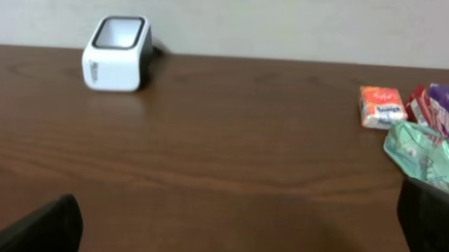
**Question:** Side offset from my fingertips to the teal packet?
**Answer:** right by 0.21 metres

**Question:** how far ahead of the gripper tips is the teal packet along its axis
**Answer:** 0.21 metres

